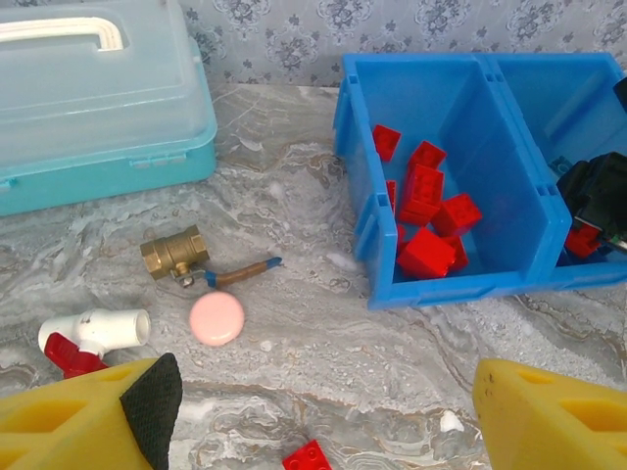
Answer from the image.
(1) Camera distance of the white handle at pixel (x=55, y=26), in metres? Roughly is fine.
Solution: Approximately 0.34 metres.
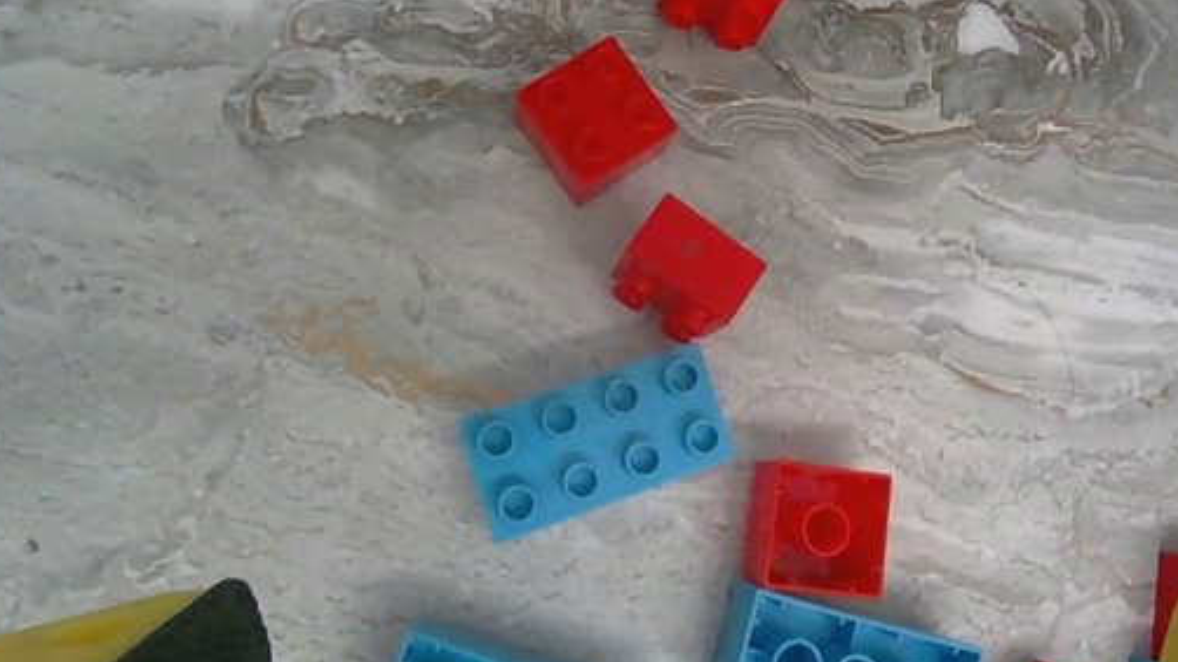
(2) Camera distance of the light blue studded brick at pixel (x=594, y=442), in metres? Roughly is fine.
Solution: Approximately 0.23 metres.
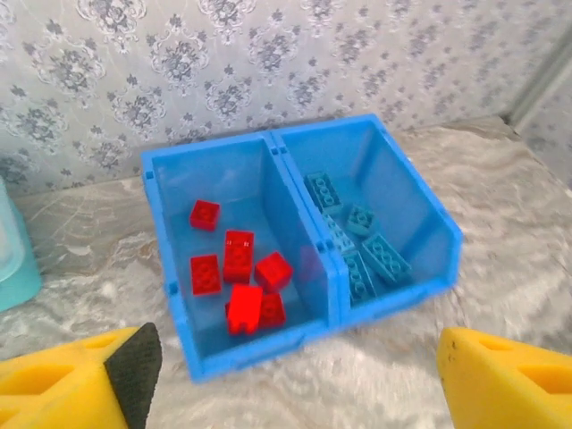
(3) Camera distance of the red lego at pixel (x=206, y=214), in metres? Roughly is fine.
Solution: Approximately 0.46 metres.
